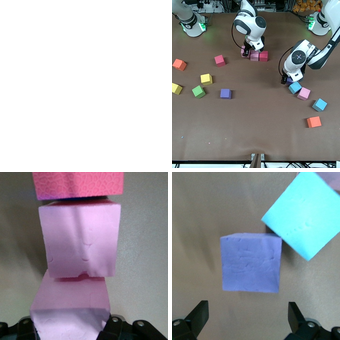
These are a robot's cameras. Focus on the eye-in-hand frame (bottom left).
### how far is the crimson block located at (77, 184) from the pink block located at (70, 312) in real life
3.8 inches

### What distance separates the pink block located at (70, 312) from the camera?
4.4 inches

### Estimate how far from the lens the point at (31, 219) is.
6.2 inches

